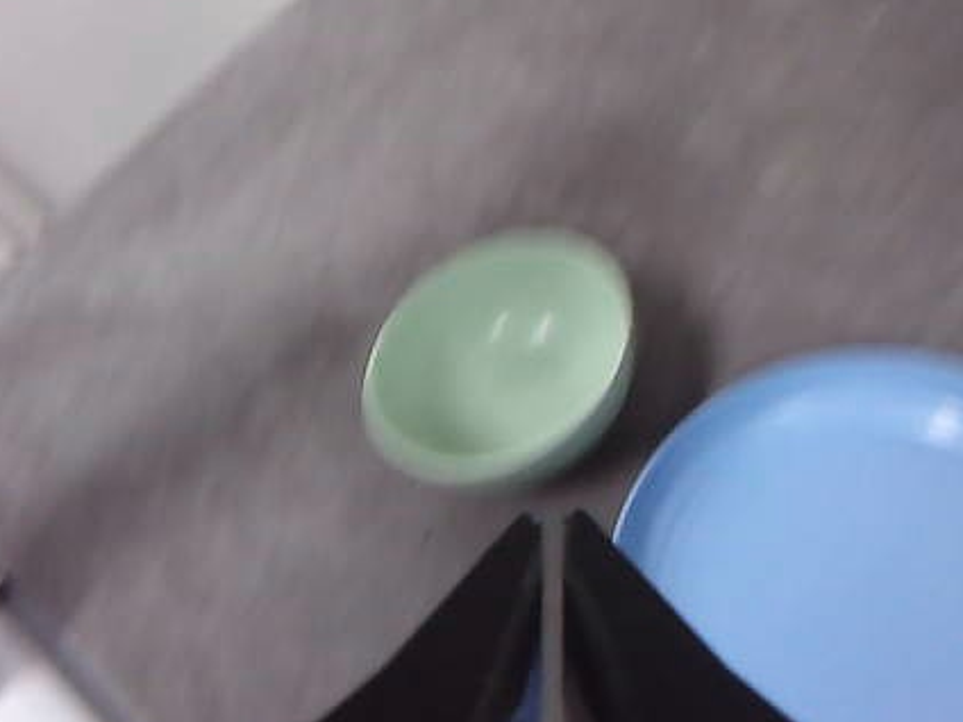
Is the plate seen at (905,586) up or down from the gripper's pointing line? down
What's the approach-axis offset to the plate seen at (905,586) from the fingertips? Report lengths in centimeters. 22.5
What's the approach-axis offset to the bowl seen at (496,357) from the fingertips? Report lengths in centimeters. 38.7
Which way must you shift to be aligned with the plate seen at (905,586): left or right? right
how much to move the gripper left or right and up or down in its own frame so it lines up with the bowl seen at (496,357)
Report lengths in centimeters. left: 2.7, then down: 14.9
